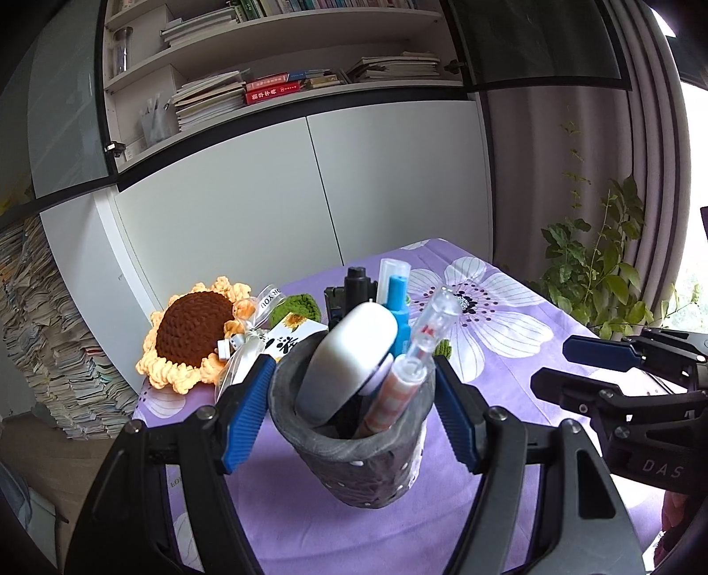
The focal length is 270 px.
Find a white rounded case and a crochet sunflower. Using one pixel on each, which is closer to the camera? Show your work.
White rounded case: pixel (350, 358), depth: about 6.7 cm
Crochet sunflower: pixel (190, 336), depth: about 28.1 cm
Compare the depths: 6.7 < 28.1
Closer to the camera: white rounded case
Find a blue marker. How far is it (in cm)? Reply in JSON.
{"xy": [398, 310], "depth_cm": 8.4}
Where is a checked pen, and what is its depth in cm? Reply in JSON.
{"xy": [390, 398], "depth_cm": 7.3}
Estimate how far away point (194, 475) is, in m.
0.046
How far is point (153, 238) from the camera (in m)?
0.520
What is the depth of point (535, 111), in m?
0.504
